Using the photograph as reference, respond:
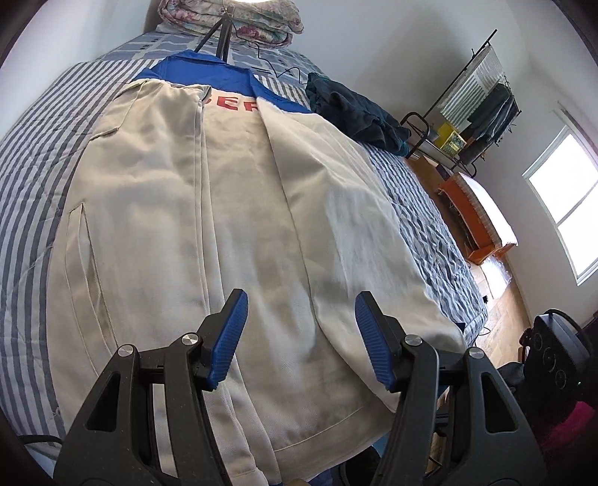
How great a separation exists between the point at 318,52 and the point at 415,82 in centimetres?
109.0

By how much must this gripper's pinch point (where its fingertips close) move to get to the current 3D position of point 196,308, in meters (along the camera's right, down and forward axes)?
(-0.073, 0.016, 0.014)

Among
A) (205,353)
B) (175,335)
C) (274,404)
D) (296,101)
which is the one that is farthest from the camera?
(296,101)

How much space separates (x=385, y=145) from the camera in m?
0.554

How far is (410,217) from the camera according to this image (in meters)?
0.419

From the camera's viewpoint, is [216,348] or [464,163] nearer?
[216,348]

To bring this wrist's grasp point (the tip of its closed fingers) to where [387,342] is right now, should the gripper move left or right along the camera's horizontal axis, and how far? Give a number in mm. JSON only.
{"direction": "right", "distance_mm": 33}

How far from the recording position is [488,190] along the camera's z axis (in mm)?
2644

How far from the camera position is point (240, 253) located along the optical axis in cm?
19.9

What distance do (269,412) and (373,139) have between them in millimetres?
585

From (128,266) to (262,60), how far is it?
1.000 meters

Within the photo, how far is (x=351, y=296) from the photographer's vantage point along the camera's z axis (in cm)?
22.6

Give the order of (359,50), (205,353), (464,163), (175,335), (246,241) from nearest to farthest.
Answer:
(205,353), (175,335), (246,241), (359,50), (464,163)

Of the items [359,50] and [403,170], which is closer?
[403,170]

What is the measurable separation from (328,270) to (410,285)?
0.125 metres

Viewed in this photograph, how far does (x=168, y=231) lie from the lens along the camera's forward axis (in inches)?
6.29

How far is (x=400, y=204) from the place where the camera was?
16.88 inches

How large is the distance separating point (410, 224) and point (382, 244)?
160 mm

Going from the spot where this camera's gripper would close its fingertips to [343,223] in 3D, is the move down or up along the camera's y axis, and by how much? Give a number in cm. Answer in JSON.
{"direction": "up", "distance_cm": 5.0}

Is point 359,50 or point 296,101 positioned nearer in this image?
point 296,101

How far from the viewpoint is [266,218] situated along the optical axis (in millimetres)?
237

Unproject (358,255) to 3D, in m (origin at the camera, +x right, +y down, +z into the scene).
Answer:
(0.065, 0.021, 0.254)

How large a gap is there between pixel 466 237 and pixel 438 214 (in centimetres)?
149.3

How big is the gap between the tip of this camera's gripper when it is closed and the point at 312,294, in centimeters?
9.1

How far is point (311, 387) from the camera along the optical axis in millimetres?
169

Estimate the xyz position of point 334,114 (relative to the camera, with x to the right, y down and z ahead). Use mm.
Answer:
(80, -289, 483)

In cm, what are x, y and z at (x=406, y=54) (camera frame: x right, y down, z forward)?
(97.2, -167.8, 144.1)
